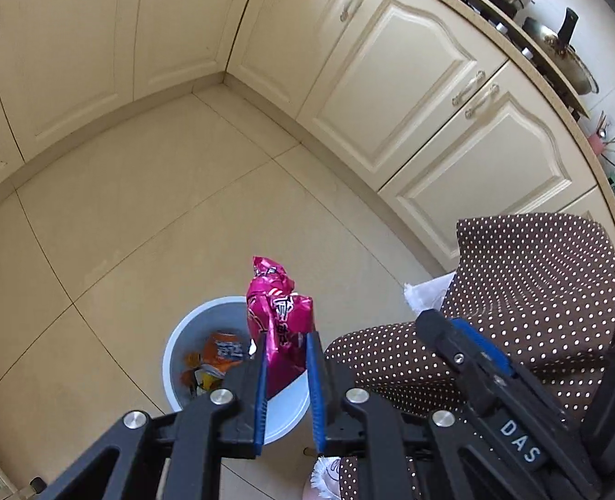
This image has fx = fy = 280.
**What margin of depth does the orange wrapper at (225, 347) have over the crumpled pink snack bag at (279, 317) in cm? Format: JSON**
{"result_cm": 42.9}

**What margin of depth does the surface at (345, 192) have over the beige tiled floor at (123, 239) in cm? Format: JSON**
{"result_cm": 40.6}

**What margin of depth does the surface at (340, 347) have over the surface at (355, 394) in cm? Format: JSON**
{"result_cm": 33.0}

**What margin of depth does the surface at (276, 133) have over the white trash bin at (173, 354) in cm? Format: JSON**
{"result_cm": 65.8}

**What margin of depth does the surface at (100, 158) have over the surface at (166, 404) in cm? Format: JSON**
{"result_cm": 17.5}

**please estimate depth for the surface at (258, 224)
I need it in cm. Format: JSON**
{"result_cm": 82.4}

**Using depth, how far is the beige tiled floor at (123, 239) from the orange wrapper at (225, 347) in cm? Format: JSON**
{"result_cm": 40.2}

